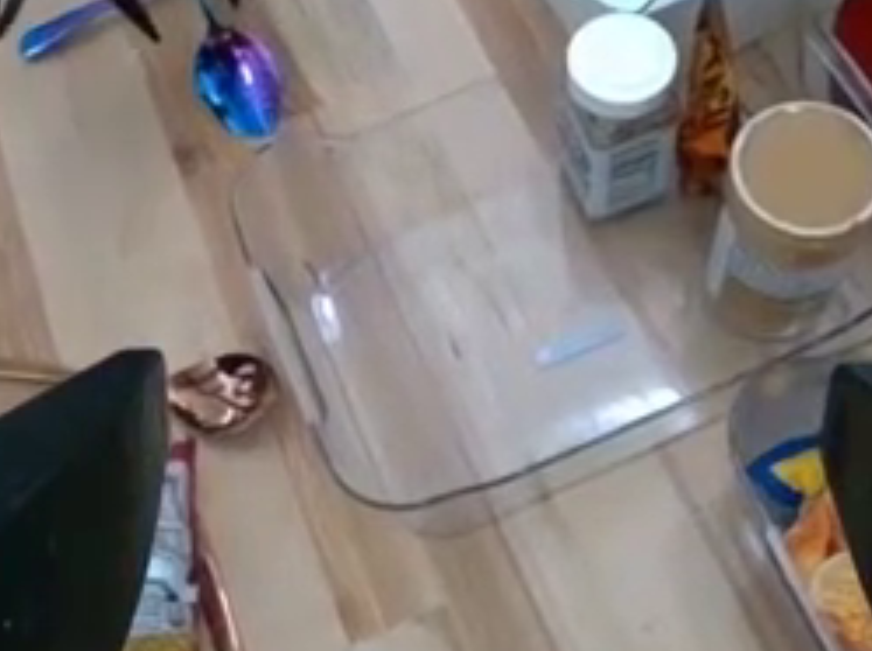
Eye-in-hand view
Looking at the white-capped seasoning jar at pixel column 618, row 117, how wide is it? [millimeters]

48 millimeters

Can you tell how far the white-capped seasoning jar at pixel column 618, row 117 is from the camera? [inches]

18.4 inches

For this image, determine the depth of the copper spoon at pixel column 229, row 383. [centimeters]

53.3 centimeters

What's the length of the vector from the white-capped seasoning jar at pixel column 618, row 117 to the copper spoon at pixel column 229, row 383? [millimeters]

216 millimeters

